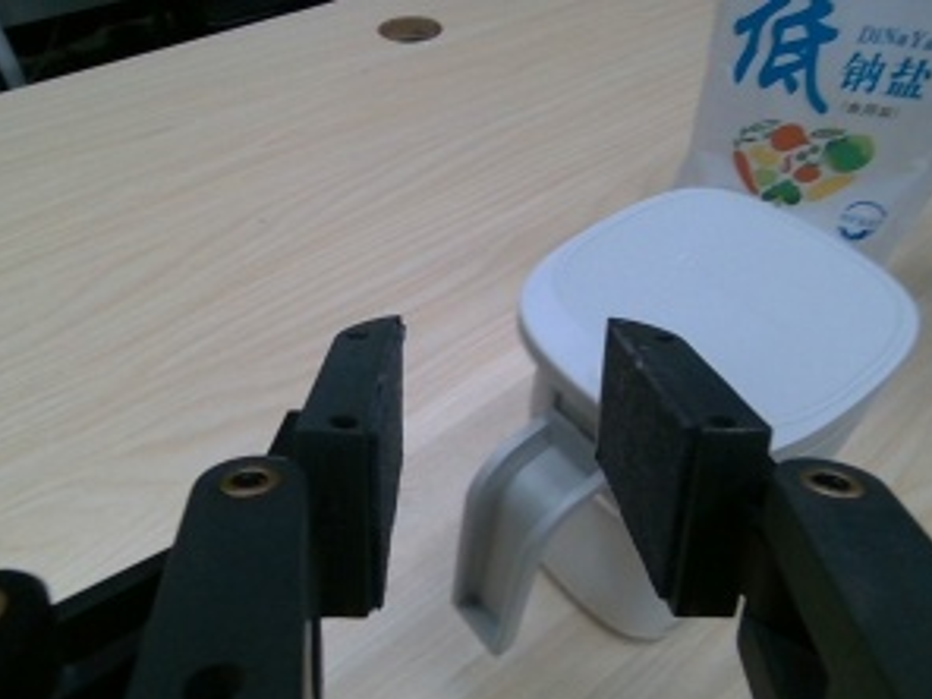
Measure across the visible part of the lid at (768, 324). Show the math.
Real span ≈ 8.3 cm
Endpoints: (535, 269), (903, 356)
Span in pixels = √((903 - 535)² + (356 - 269)²) = 378 px
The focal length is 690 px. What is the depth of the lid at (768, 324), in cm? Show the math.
Depth = focal length · real span / span in pixels = 690 · 8.3 / 378 = 15.2 cm
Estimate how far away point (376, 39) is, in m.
0.514
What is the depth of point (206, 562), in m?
0.063
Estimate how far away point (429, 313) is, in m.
0.320
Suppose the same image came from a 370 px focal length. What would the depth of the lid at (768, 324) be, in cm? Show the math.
Depth = focal length · real span / span in pixels = 370 · 8.3 / 378 = 8.1 cm
